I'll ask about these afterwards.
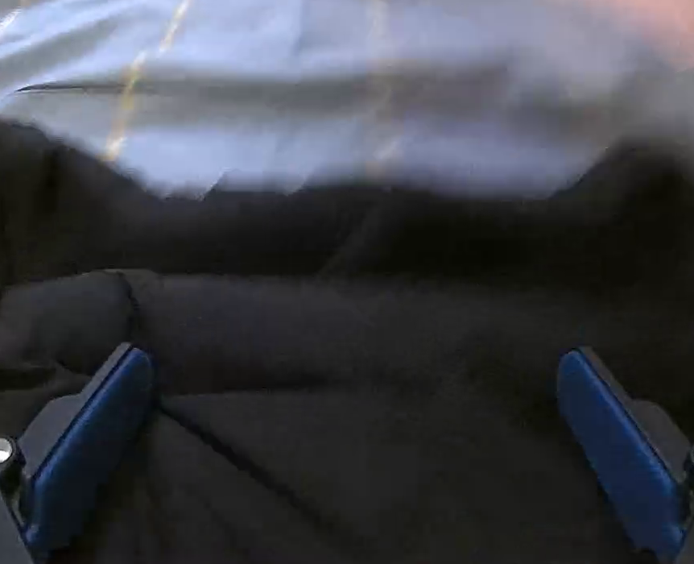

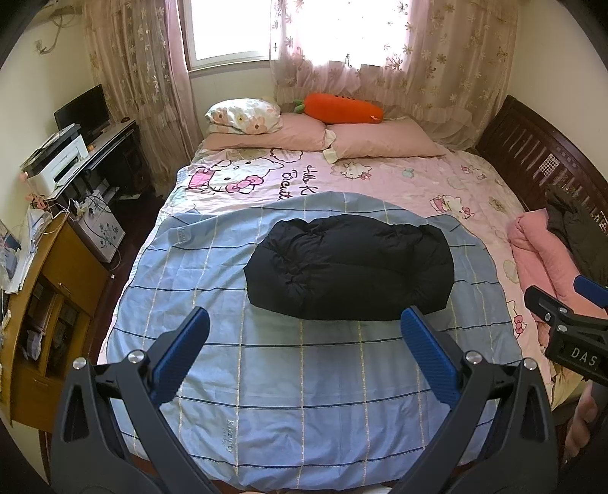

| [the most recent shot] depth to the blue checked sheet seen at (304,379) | 51cm |
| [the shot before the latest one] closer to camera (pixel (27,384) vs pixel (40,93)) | Pixel (27,384) |
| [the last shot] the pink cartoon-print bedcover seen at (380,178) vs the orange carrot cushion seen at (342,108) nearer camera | The pink cartoon-print bedcover |
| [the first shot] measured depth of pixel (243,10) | 34cm |
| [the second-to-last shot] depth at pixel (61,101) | 27cm |
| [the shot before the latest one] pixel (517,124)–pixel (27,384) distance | 30cm |
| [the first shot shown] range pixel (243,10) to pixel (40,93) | 17cm |
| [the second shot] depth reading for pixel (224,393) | 47cm |
